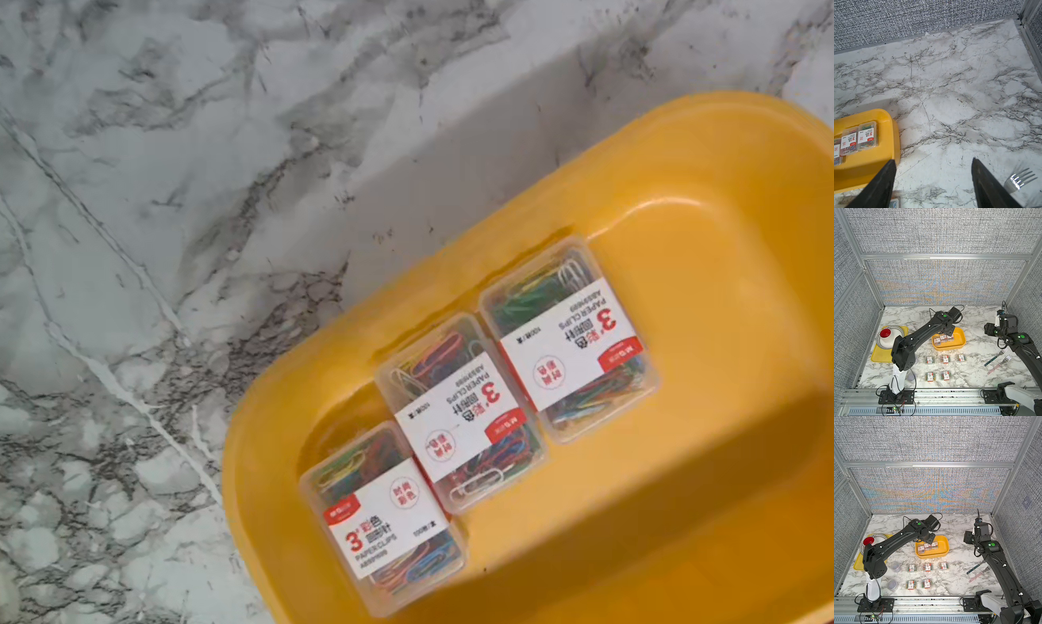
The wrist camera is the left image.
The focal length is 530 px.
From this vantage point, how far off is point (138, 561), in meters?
0.273 meters
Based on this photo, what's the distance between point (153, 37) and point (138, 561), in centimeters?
24.2 centimeters
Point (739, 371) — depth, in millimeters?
218 millimeters
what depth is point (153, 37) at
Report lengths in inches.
10.8 inches
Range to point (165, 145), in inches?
10.7 inches
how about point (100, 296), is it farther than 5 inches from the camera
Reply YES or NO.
YES
